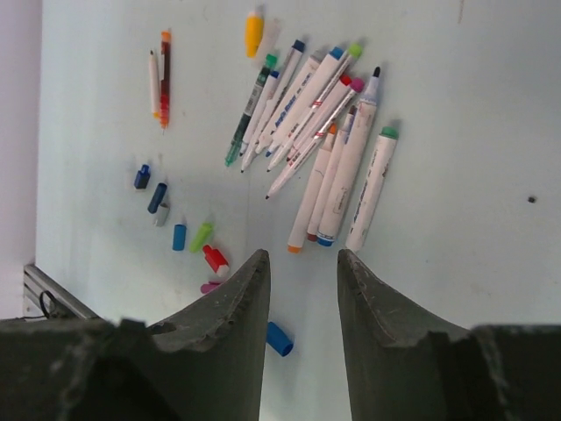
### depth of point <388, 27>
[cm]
26.8 cm

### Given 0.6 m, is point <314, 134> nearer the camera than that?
yes

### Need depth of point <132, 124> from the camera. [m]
0.534 m

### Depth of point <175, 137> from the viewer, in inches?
18.2 in

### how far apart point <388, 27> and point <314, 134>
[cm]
9.5 cm

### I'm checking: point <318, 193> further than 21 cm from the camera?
yes

